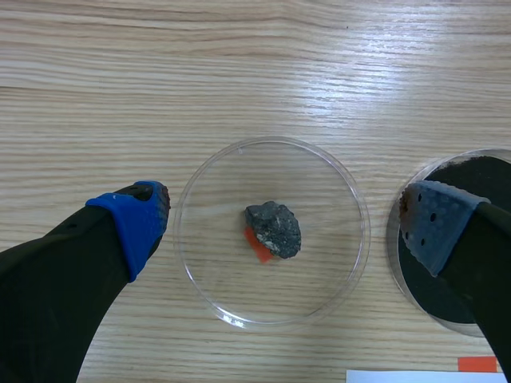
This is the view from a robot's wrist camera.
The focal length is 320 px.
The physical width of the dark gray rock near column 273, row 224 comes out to 2.1 cm.
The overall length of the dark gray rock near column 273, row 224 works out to 3.1 cm.
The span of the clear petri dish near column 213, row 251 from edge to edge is 9.5 cm.
